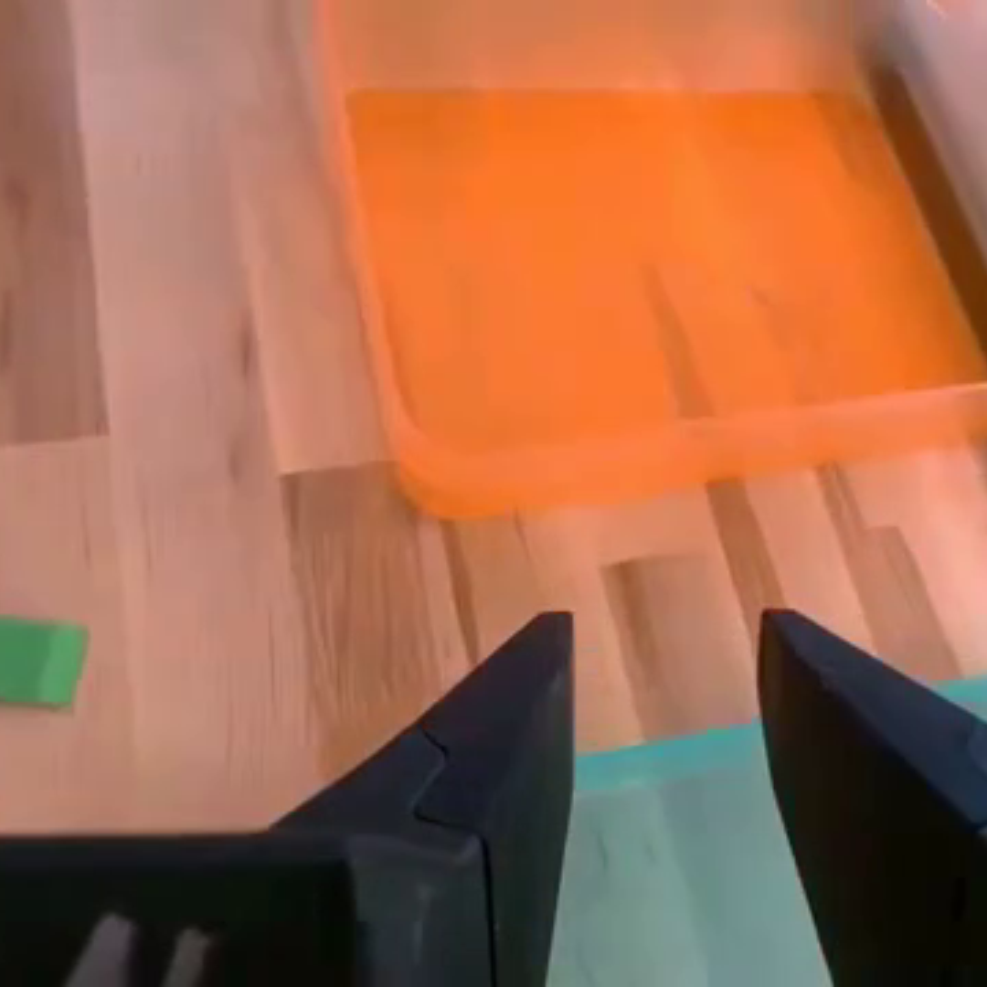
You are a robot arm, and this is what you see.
Does hugging the right side of the frame give less or more clearance from the orange bin at pixel (736,248) than hugging the left side?
Answer: Less
Which half of the photo could be discarded by mistake without losing the part of the orange bin at pixel (736,248), left or right?
Answer: Left
